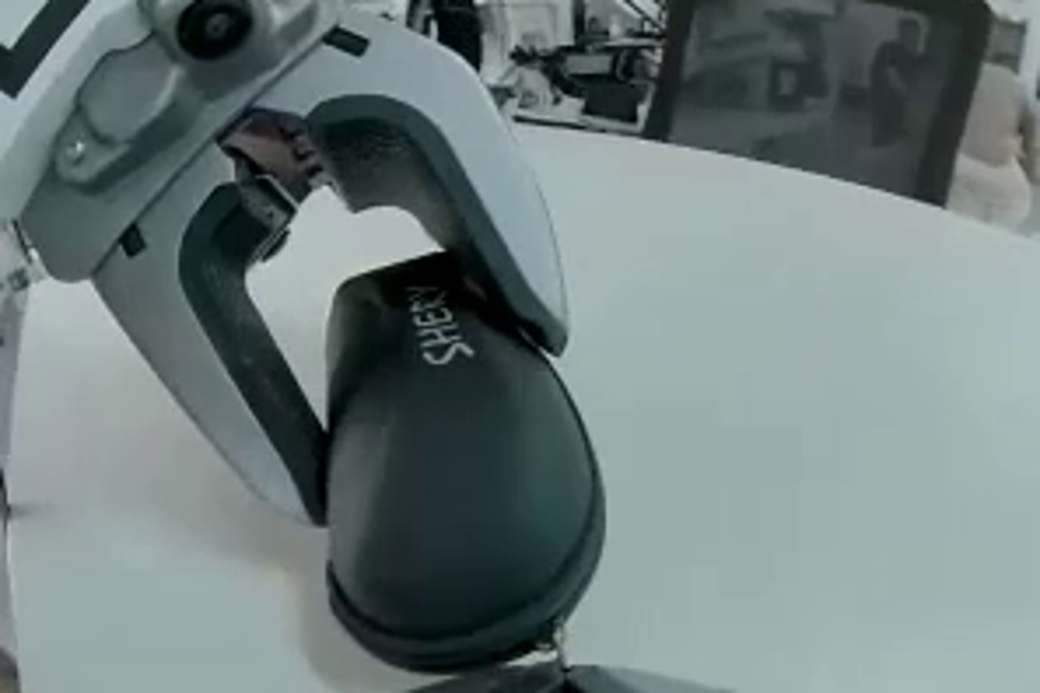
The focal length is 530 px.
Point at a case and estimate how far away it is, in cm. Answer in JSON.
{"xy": [453, 474], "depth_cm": 11.1}
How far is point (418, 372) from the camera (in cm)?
12.5
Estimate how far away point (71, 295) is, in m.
0.368
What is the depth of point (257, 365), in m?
0.121
